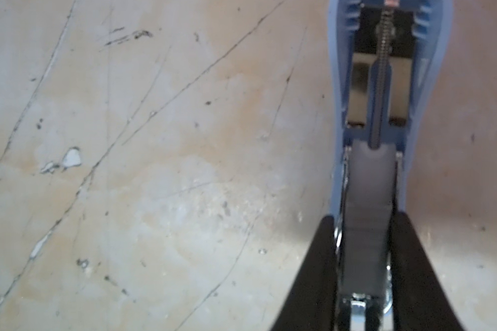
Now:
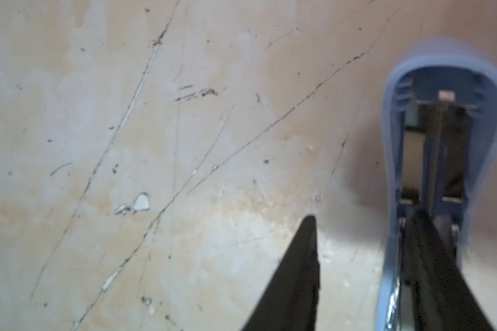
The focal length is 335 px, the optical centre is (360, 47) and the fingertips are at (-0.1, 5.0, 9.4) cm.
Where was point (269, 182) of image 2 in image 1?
[212, 125]
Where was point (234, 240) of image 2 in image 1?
[177, 188]
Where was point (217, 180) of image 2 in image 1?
[156, 127]
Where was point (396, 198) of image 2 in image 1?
[342, 123]
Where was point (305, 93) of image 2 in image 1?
[246, 29]
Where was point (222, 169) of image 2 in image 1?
[161, 115]
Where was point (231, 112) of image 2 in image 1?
[168, 54]
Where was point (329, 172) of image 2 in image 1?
[275, 109]
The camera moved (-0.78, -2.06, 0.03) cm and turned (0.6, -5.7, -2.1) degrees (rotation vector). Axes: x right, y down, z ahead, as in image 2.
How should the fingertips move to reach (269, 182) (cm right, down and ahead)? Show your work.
In image 1: (212, 125)
Lens distortion: small
With the camera's turn undone = (212, 125) rotated by (-0.6, 5.7, 2.1) degrees = (247, 121)
Parallax in y = 121 - 182 = -61 px
Pixels from centre = 121 - 47 = 74 px
Depth = (focal length * move down - pixels from centre * move ahead) / parallax = (335 * (-2.06) - 74 * 0.03) / (-61) = (-690.1 - 2.22) / (-61) = -692.32 / (-61) = 11.3 cm
Right of the camera: about -3.1 cm
Down from the camera: about 4.3 cm
From the fingertips = (right, down, depth) - fingertips = (-3.1, 4.3, 11.3) - (-0.1, 5.0, 9.4) = (-3.0, -0.7, 1.9) cm
Is that point where the fingertips would close? no
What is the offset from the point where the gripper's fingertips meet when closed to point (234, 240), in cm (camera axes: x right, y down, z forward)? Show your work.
In image 1: (177, 188)
Lens distortion: small
With the camera's turn undone = (177, 188) rotated by (-0.6, 5.7, 2.1) degrees = (213, 179)
Parallax in y = 179 - 240 = -61 px
Pixels from centre = 179 - 47 = 132 px
Depth = (focal length * move down - pixels from centre * move ahead) / parallax = (335 * (-2.06) - 132 * 0.03) / (-61) = (-690.1 - 3.96) / (-61) = -694.06 / (-61) = 11.4 cm
Right of the camera: about -4.3 cm
Down from the camera: about 6.2 cm
From the fingertips = (right, down, depth) - fingertips = (-4.3, 6.2, 11.4) - (-0.1, 5.0, 9.4) = (-4.2, 1.2, 2.0) cm
Is that point where the fingertips would close? no
